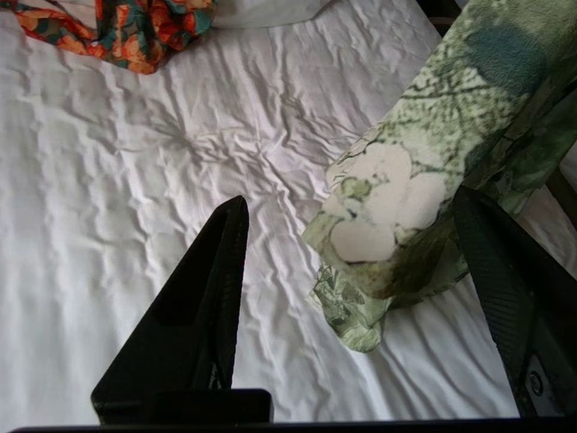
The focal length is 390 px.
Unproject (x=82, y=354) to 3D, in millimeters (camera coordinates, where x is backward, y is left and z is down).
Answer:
(-540, 280, 188)

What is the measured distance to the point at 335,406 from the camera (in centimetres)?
53.9

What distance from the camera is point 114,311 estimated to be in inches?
22.62

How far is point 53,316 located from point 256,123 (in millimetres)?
477

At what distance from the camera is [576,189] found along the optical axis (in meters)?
1.229

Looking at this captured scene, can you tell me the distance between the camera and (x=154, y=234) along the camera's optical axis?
2.113 feet

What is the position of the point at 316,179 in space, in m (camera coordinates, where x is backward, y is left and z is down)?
(-0.733, -0.054, -0.070)

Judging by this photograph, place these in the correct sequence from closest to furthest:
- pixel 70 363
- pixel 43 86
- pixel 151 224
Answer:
pixel 70 363, pixel 151 224, pixel 43 86

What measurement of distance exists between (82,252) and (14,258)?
91mm

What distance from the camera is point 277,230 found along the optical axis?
67.0 cm

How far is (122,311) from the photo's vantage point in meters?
0.576

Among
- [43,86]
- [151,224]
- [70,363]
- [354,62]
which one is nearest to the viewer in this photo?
[70,363]

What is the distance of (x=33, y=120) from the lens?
720mm

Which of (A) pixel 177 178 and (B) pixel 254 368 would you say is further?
(A) pixel 177 178

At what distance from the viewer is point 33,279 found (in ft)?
1.911

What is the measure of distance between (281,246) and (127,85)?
0.462 metres

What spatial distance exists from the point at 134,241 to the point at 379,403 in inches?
17.77

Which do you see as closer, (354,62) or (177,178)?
(177,178)

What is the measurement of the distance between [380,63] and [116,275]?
733 mm

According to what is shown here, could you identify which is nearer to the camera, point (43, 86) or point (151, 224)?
point (151, 224)

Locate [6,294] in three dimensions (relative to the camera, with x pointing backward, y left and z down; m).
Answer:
(-0.567, 0.396, 0.110)

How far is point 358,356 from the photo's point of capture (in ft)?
1.891

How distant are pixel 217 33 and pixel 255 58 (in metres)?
0.114
